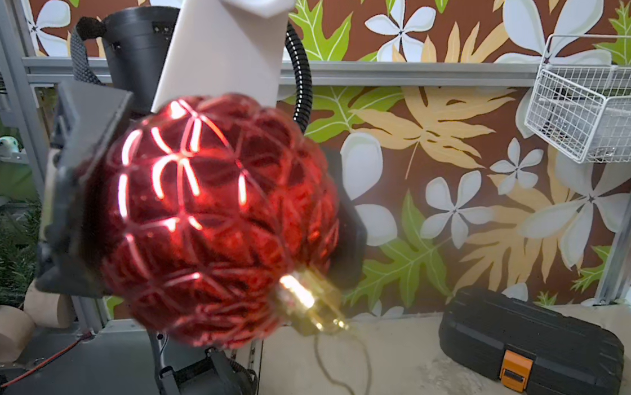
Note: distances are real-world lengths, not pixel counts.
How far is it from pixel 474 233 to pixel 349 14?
16.70 inches

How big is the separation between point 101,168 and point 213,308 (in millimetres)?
36

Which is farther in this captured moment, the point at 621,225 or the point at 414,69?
the point at 621,225

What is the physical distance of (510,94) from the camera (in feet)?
2.049

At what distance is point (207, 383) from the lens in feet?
1.240

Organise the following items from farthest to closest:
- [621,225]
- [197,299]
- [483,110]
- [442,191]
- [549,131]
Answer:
1. [621,225]
2. [442,191]
3. [483,110]
4. [549,131]
5. [197,299]

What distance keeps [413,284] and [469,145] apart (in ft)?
0.885

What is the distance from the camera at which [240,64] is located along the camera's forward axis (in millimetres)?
164

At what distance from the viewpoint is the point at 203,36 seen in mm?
157

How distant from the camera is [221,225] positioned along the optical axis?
0.071 m

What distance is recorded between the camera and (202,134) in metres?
0.078

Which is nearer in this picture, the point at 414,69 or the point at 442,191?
the point at 414,69

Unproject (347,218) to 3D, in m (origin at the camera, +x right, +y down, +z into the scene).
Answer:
(0.008, 0.005, 0.092)

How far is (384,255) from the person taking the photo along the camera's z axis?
2.329 feet

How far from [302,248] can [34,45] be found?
64.1 centimetres

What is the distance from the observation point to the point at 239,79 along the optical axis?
166mm

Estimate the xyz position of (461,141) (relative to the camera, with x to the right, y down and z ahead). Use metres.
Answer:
(0.250, -0.086, 0.645)
